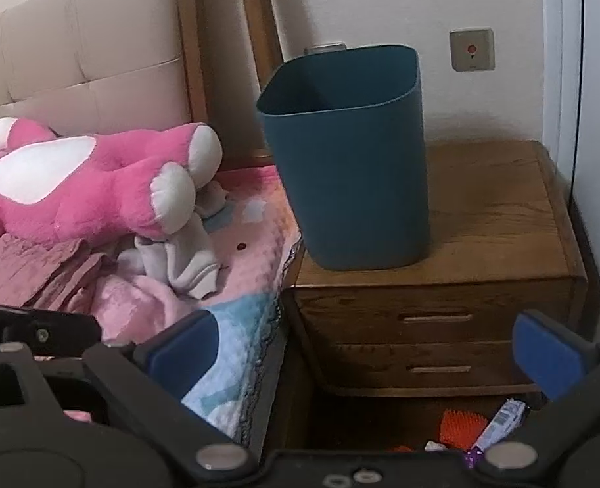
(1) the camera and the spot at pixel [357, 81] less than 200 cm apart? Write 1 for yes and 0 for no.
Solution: 1
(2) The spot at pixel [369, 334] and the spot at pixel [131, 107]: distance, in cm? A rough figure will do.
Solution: ~64 cm
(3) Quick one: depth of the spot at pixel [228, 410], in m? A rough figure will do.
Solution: ~0.65 m
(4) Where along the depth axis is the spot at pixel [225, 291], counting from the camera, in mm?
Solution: ~775 mm
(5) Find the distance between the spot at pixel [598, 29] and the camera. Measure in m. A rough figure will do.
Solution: ~0.61 m
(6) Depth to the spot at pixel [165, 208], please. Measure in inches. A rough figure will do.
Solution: ~29 in
